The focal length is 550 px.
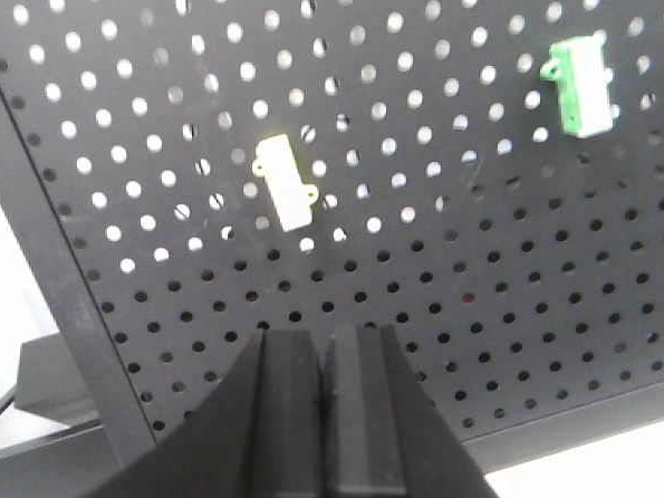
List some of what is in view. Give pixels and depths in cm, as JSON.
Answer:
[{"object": "pegboard", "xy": [446, 295], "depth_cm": 25.5}]

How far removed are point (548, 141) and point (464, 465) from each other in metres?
0.194

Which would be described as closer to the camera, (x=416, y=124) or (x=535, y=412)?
(x=416, y=124)

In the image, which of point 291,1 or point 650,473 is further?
point 650,473

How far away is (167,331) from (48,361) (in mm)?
112

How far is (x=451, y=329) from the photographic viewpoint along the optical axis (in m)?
0.260

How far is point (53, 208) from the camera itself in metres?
0.234

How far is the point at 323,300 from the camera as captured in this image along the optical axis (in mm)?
252

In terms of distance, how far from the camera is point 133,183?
0.236 meters

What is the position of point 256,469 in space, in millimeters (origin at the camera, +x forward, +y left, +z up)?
(76, 10, -30)

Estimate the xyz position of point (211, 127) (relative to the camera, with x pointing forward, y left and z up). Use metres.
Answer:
(0.227, 0.050, 0.051)

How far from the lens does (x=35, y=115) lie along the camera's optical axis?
8.77 inches

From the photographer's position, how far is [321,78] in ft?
0.734

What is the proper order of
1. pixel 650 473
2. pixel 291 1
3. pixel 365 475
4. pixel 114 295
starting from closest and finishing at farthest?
pixel 365 475, pixel 291 1, pixel 114 295, pixel 650 473

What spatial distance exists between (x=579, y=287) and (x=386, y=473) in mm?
214

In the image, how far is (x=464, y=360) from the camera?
26.6cm

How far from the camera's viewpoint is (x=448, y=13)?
22.0cm

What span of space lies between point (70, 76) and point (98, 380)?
135 millimetres
